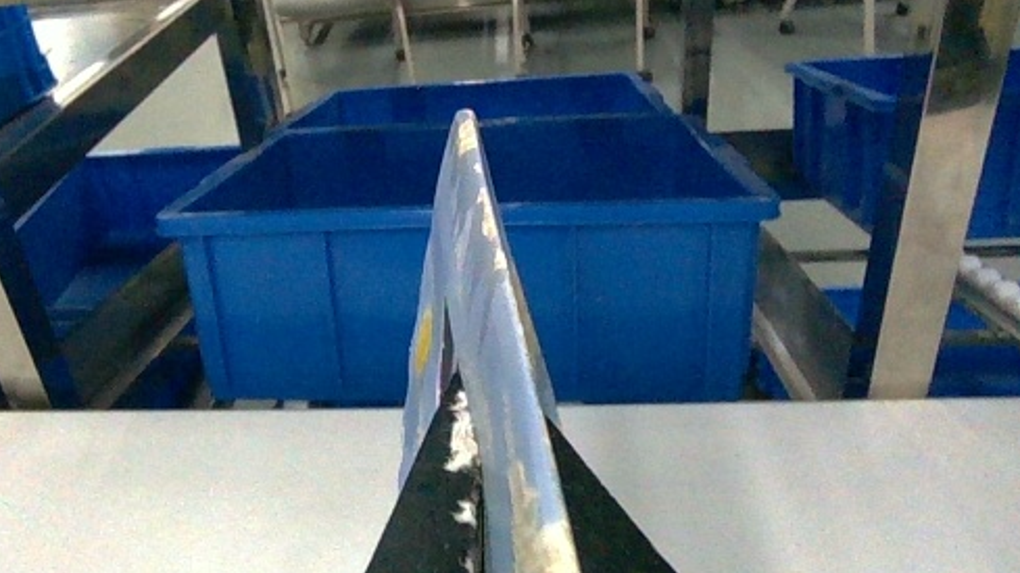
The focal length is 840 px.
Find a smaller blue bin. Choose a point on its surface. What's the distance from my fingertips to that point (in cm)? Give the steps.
Where the fingertips would meet: at (475, 402), depth ≈ 10.0 cm
Smaller blue bin: at (585, 92), depth ≈ 120.0 cm
Ahead = object depth − fingertip depth = 120.0 − 10.0 = 110.0 cm
Right of the fingertips ≈ 25.2 cm
Down from the fingertips ≈ -19.7 cm
Distance = √(ahead² + right² + down²) = √(110.0² + 25.2² + (-19.7)²) = 114.6 cm
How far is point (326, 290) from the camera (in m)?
0.674
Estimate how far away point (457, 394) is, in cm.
8.7
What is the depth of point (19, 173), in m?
0.759
